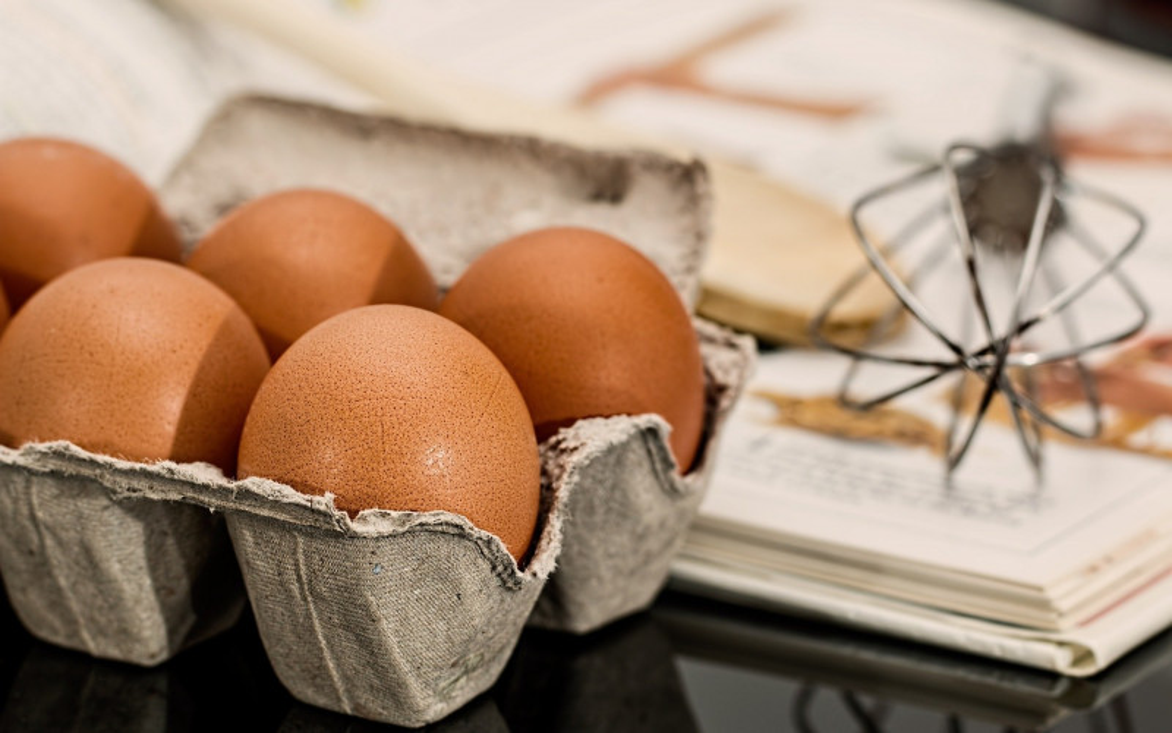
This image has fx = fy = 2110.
Which has the larger distance to the camera, the whisk handle or the speckled eggshell at (x=397, y=422)?
The whisk handle.

